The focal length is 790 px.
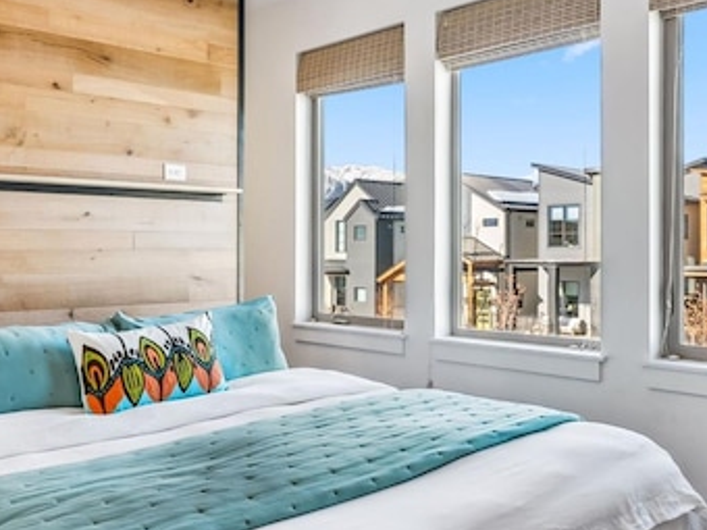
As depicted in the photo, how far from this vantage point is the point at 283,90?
4.71 metres

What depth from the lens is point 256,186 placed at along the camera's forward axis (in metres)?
4.86

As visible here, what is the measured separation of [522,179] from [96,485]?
2623mm

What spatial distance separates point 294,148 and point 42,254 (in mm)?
1875

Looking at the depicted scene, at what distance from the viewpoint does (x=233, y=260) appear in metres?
3.87

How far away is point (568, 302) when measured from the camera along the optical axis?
11.9 feet

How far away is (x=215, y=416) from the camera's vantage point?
8.41 feet

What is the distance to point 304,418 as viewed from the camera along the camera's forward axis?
2478 millimetres

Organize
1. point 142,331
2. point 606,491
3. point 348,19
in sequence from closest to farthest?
point 606,491
point 142,331
point 348,19

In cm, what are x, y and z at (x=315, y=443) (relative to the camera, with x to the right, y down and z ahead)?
(-11, 49, 216)

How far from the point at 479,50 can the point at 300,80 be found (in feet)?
3.99

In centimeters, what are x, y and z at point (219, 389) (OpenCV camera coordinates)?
(-50, 47, 290)

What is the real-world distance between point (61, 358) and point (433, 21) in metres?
2.40

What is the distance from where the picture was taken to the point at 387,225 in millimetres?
4374

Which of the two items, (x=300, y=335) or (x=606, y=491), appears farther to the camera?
(x=300, y=335)

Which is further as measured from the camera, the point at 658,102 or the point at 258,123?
the point at 258,123

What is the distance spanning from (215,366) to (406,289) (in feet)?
4.61

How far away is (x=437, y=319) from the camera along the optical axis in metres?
3.94

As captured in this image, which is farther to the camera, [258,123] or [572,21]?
[258,123]

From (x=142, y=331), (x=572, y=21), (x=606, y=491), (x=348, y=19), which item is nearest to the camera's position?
(x=606, y=491)

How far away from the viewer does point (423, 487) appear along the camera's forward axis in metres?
1.91

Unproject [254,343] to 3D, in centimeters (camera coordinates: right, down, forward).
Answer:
(-41, 33, 327)

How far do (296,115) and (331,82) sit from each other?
323 millimetres
